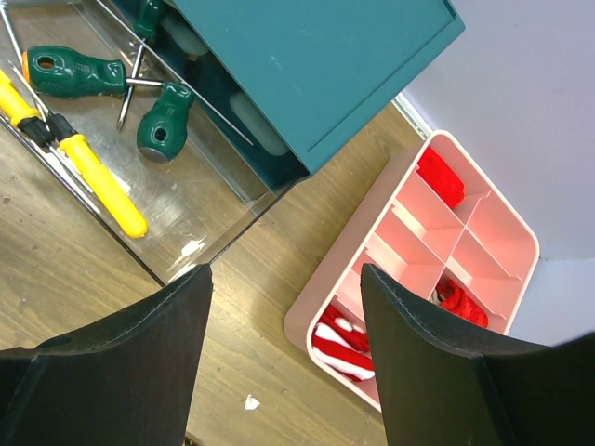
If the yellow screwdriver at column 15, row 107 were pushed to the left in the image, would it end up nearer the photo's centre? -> no
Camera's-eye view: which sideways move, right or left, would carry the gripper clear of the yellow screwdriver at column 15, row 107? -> right
